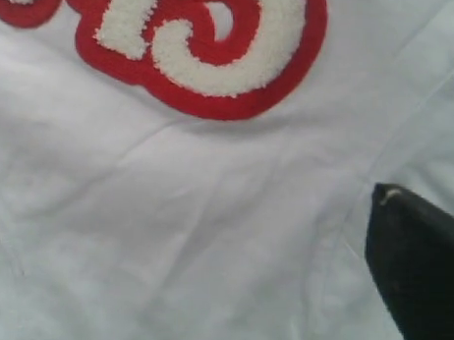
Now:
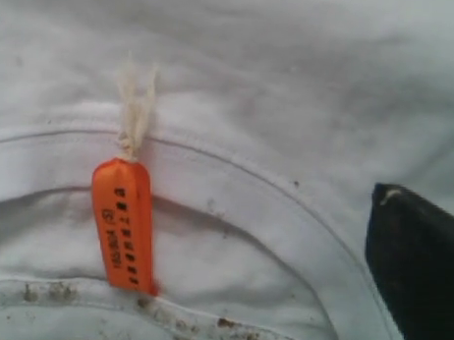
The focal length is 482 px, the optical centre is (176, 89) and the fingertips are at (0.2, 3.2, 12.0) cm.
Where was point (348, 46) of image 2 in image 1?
[19, 120]
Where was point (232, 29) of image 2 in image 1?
out of view
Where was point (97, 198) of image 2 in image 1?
out of view
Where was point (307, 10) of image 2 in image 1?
[1, 92]
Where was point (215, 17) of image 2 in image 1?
out of view
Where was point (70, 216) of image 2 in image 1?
out of view
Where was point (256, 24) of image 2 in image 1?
out of view
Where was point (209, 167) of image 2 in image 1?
out of view
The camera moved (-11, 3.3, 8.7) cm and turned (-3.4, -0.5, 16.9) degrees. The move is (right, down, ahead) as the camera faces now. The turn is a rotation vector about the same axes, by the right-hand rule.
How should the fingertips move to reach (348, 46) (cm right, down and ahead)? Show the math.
In image 1: (19, 120)
Lens distortion: small
With the camera's turn undone = (19, 120) rotated by (3.4, 0.5, -16.9) degrees = (36, 135)
Parallax in x = 36 - 348 = -312 px
Pixels from centre = 36 - 176 = -140 px
Depth = (focal length * move right - pixels from centre * move ahead) / parallax = (482 * (-11) - (-140) * 8.7) / (-312) = (-5302 - (-1218)) / (-312) = -4084 / (-312) = 13.1 cm
Right of the camera = (x - centre x) * depth / focal length = (348 - 176) * 13.1 / 482 = 4.7 cm
Down from the camera = (y - centre y) * depth / focal length = (46 - 89) * 13.1 / 482 = -1.2 cm
Offset = (right, down, depth) - fingertips = (4.7, -1.2, 13.1) - (0.2, 3.2, 12.0) = (4.5, -4.4, 1.1) cm
Between the fingers? no
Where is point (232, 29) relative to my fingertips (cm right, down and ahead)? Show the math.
In image 1: out of view, so can't triangulate
Depth: about 13.9 cm
Right of the camera = (x - centre x) * depth / focal length = (232 - 176) * 13.9 / 482 = 1.6 cm
Down from the camera = (y - centre y) * depth / focal length = (29 - 89) * 13.9 / 482 = -1.7 cm
Offset = (right, down, depth) - fingertips = (1.6, -1.7, 13.9) - (0.2, 3.2, 12.0) = (1.4, -4.9, 1.9) cm
Between the fingers? no
